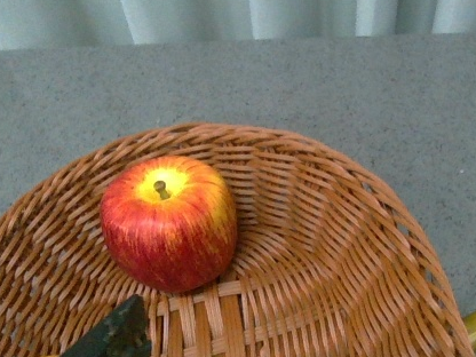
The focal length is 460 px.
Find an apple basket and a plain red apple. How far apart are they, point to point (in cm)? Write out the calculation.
Apple basket: pixel (335, 278), depth ≈ 25.8 cm
Plain red apple: pixel (167, 209), depth ≈ 22.2 cm
Difference in the image plane ≈ 9.5 cm
Depth difference = 25.8 - 22.2 = 3.6 cm
Straight-line distance = √(difference in the image plane² + depth difference²) = √(9.5² + 3.6²) = 10.2 cm
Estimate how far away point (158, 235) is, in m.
0.22
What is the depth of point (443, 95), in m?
0.40
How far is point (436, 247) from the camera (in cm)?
29.2
